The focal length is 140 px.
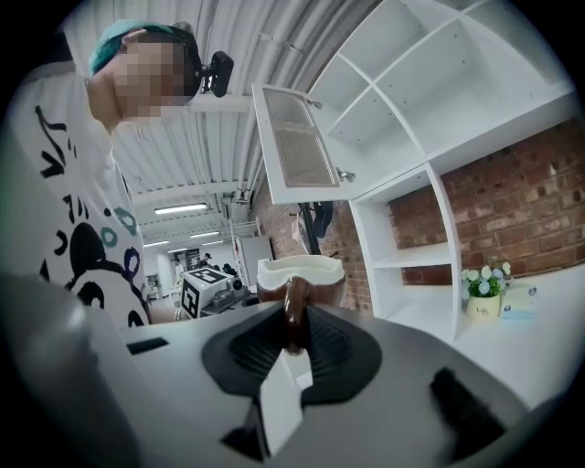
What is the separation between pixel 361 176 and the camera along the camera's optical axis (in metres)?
0.540

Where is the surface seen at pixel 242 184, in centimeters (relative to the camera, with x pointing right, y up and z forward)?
(-98.9, 93.5, 247.3)

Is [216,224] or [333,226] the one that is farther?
[216,224]

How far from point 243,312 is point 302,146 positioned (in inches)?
20.61

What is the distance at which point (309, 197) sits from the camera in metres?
0.413

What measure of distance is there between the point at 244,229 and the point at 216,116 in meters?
2.369

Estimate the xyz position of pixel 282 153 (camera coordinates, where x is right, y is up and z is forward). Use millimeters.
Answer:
(-37, 262, 414)

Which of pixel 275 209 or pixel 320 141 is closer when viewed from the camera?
pixel 320 141

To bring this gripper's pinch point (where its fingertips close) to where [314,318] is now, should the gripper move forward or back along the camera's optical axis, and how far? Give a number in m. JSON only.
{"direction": "back", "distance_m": 0.019}

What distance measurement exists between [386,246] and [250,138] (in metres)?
1.801

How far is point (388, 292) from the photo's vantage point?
18.68 inches

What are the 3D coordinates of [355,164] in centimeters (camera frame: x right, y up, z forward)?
(26.9, 30.5, 54.5)

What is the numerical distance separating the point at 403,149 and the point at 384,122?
0.503ft

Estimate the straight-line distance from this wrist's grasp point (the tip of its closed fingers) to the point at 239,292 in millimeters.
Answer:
151

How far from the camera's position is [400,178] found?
319 mm

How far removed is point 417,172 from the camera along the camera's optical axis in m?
0.274

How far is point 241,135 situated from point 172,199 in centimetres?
242.2

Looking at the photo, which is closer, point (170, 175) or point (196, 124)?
point (196, 124)

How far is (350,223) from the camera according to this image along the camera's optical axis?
91.1 cm

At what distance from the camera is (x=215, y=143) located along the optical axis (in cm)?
177.2

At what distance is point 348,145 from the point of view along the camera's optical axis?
56.7 centimetres

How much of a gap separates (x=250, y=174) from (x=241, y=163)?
1.131 feet

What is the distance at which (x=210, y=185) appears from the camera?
2721mm

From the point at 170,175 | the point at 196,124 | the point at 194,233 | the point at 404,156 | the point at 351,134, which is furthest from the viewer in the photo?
the point at 194,233

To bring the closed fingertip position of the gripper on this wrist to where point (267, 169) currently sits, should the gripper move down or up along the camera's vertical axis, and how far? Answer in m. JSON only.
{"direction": "up", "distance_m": 0.240}

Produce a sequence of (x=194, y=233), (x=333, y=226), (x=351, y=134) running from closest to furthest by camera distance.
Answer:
(x=351, y=134), (x=333, y=226), (x=194, y=233)

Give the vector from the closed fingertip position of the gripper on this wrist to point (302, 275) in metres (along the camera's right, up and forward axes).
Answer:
(0.014, 0.017, 0.008)
